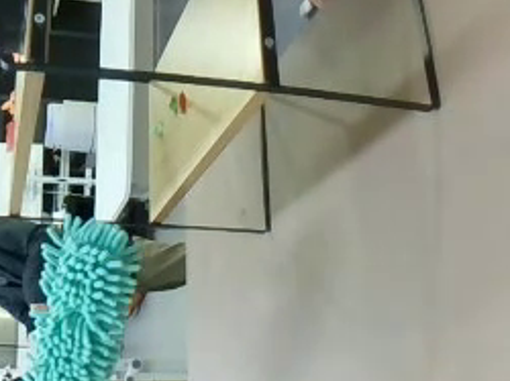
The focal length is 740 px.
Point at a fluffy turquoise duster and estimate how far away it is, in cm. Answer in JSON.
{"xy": [90, 259], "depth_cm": 72.8}
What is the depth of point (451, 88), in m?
0.552
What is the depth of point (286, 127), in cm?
89.6
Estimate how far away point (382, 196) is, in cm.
65.9
